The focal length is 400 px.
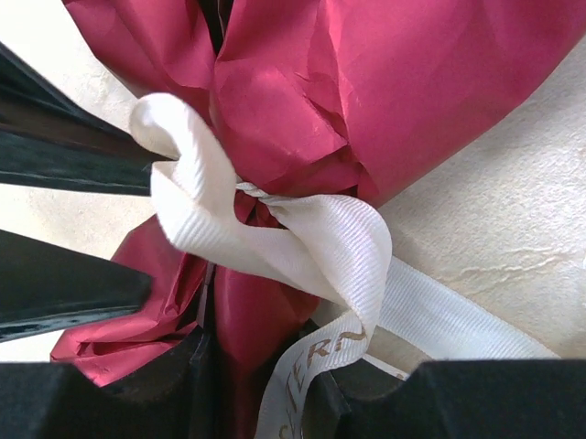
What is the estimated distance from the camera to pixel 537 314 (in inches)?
4.67

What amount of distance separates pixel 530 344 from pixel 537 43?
8.4 cm

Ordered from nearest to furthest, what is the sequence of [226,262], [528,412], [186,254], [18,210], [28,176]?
[528,412]
[28,176]
[226,262]
[186,254]
[18,210]

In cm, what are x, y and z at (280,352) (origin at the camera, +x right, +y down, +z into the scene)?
(-0.4, 3.8, 11.3)

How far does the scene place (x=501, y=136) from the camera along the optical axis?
11.3 cm

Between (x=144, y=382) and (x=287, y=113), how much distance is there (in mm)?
63

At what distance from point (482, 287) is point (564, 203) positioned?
32 millimetres

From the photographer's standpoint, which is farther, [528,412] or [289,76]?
[289,76]

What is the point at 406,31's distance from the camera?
7.5 cm

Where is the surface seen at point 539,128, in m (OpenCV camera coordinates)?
(0.065, -0.024, 0.109)

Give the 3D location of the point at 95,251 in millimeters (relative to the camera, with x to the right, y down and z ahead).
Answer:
(-105, 17, 203)

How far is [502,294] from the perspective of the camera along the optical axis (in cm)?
12.2

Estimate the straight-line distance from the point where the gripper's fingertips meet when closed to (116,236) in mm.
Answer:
94

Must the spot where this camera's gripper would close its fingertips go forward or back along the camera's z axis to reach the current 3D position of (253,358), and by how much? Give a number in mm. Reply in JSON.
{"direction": "back", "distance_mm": 38}

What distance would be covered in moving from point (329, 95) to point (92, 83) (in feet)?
0.47

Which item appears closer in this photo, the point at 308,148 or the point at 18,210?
the point at 308,148

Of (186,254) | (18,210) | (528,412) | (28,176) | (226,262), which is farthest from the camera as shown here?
(18,210)

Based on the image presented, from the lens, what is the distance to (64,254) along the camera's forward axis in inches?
4.16

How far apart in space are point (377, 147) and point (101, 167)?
57 mm

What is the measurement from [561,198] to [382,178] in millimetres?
55

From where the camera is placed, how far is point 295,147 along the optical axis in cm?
9.0

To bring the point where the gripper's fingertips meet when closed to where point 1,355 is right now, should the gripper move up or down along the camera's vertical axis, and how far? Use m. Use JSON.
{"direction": "down", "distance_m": 0.058}

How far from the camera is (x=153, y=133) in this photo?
86 millimetres

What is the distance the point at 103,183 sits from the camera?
8.1 cm

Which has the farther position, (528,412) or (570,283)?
(570,283)

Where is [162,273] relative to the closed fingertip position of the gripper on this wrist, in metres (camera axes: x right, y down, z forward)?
(-0.026, -0.022, -0.029)

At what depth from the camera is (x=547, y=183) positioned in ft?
0.36
